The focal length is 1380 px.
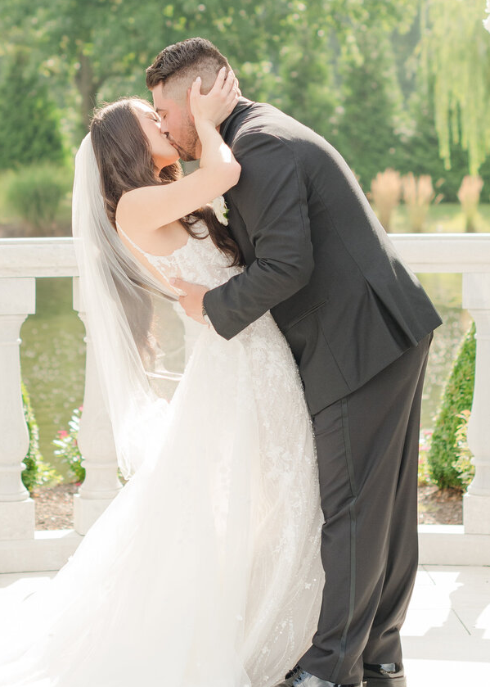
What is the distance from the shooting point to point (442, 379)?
1612 cm

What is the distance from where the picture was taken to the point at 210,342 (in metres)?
4.25

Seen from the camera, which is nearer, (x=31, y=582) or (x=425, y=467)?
(x=31, y=582)

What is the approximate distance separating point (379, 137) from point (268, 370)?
114 ft

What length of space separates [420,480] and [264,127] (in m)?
5.46

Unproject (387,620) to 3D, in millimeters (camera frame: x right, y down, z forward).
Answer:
(446, 870, 4458)

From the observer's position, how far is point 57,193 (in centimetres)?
3349

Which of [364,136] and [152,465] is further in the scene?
[364,136]

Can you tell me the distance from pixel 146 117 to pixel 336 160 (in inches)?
23.2

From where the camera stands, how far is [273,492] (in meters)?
4.27

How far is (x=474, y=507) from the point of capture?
20.4 ft

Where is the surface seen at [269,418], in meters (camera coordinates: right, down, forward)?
(0.07, 0.23, 4.26)

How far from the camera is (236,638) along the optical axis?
4.12 m

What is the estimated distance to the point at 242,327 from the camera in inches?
160

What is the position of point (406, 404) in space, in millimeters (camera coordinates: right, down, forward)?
(495, 184, 4303)

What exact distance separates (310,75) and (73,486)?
28.0 m

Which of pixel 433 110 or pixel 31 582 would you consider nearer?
pixel 31 582

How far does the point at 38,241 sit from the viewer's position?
5840 millimetres

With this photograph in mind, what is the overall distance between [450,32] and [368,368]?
18.6 metres

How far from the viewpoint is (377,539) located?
424 cm

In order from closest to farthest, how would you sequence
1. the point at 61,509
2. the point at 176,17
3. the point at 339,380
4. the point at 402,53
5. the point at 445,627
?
the point at 339,380 < the point at 445,627 < the point at 61,509 < the point at 176,17 < the point at 402,53

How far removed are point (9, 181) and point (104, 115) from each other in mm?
30288

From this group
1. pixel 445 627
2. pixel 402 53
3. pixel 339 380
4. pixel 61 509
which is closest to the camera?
pixel 339 380
